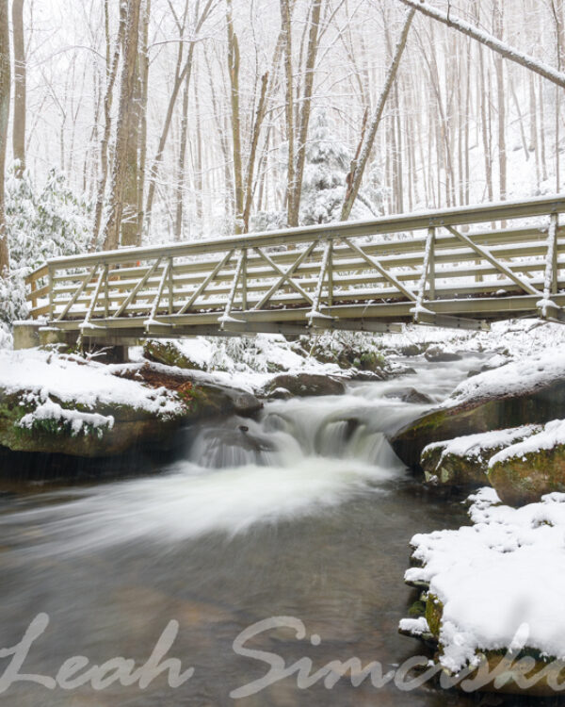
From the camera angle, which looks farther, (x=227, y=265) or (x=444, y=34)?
(x=444, y=34)

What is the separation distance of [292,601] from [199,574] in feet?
3.77

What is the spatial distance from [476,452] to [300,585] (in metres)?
3.17

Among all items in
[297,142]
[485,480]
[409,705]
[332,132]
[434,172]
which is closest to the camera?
[409,705]

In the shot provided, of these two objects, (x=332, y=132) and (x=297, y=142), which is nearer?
(x=297, y=142)

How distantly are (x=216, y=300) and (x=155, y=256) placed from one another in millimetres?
1318

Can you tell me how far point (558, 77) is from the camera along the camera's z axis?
6.59 meters

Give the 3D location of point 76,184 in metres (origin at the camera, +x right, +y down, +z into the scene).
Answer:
(-11.48, -9.43, 30.50)

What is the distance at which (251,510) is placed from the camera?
7293mm

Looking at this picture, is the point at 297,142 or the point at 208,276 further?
the point at 297,142

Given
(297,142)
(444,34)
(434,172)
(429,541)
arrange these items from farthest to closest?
(434,172) → (444,34) → (297,142) → (429,541)

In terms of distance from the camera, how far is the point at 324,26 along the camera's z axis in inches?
555

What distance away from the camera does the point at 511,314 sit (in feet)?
23.6

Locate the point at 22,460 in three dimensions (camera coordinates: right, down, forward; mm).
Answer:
(-4094, 1680, 8594)

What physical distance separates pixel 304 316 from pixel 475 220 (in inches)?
101

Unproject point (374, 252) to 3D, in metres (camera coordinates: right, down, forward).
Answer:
(1.31, -1.45, 7.83)

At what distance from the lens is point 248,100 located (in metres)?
21.6

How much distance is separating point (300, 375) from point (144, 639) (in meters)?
9.51

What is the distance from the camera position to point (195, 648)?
4.09 meters

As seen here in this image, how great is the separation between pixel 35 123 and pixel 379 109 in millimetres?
21162

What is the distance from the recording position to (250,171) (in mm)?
13859

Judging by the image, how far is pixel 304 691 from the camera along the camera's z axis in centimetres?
357

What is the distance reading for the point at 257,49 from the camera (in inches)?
571
